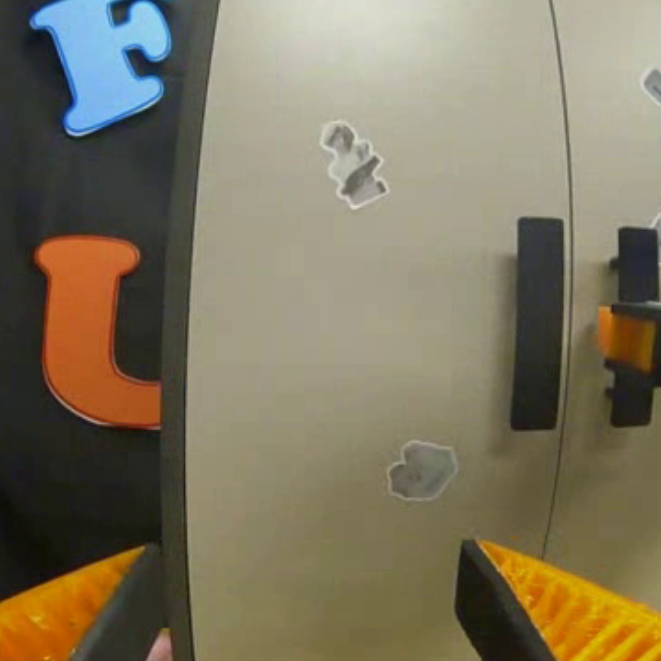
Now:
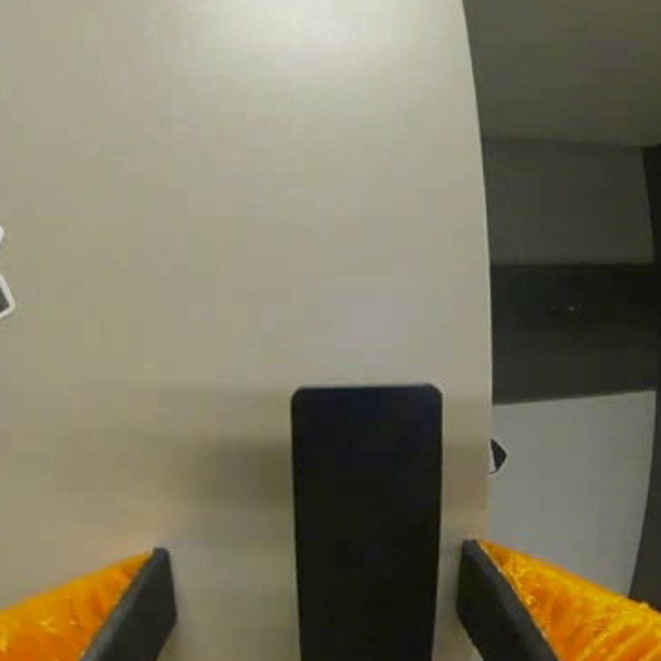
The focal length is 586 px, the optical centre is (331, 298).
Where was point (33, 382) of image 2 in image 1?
[378, 226]
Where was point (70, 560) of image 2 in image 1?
[380, 303]
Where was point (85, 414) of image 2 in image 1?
[399, 239]
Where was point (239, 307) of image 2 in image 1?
[460, 203]
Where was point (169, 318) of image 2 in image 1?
[435, 205]
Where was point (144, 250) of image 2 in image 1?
[426, 180]
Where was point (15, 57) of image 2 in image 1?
[365, 95]
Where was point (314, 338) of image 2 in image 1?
[485, 216]
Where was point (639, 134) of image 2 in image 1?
hidden
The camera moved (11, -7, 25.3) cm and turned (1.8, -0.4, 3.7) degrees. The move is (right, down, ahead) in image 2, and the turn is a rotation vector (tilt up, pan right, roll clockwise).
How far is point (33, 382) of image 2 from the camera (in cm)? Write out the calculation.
In image 1: (378, 226)
Lens distortion: too large to triangulate
Depth ≈ 14.0 cm
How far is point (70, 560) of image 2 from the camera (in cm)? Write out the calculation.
In image 1: (380, 303)
Lens distortion: too large to triangulate
Depth ≈ 13.9 cm
